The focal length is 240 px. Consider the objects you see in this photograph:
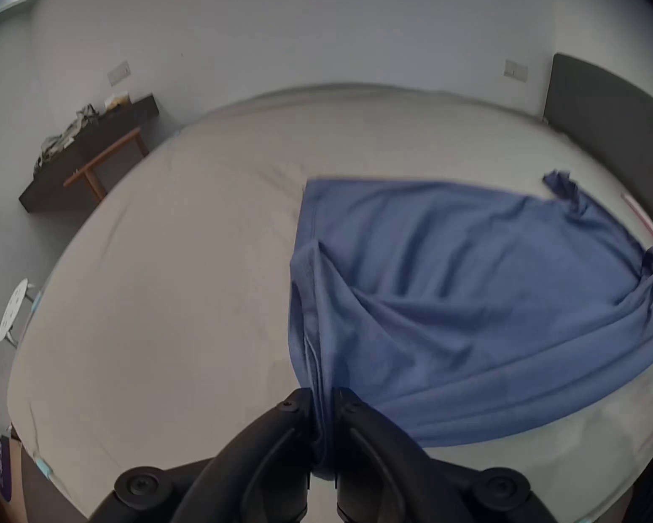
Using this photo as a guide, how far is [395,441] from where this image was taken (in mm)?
60

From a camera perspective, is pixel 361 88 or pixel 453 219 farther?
pixel 361 88

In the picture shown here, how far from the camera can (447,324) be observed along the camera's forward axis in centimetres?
18.1

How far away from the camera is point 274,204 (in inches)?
13.27

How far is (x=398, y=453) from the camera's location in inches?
2.12

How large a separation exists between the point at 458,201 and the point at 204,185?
1.438ft

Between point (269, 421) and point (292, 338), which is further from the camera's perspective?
point (292, 338)

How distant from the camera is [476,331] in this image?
0.576ft

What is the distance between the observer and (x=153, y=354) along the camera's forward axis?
195 millimetres

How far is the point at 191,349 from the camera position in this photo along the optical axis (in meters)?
0.198

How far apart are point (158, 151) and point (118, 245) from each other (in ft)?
1.974

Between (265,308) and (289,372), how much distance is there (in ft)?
0.228

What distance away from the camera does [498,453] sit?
4.42 inches

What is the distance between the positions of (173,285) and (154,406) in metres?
0.145

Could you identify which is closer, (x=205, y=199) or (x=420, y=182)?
(x=420, y=182)

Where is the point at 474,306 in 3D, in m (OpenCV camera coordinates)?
(0.133, 0.037, 0.186)

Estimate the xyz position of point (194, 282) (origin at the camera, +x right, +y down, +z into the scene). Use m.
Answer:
(-0.156, 0.022, 0.255)

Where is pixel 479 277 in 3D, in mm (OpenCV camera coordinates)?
(156, 13, 211)

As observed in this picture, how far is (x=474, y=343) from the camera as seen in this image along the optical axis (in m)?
0.167

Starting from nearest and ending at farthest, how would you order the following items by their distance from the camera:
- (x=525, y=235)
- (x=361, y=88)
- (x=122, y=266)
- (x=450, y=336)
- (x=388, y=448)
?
(x=388, y=448)
(x=450, y=336)
(x=525, y=235)
(x=122, y=266)
(x=361, y=88)

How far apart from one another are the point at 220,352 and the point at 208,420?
0.063m

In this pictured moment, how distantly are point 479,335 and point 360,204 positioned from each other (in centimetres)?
20.6

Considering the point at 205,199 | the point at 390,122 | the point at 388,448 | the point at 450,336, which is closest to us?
the point at 388,448
